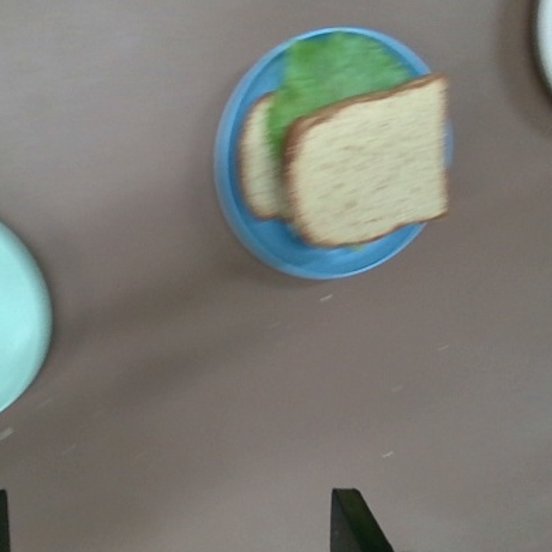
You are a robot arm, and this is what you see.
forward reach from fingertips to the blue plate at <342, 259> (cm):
33
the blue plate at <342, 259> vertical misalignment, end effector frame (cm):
up: 6
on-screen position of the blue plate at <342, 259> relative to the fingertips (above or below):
above
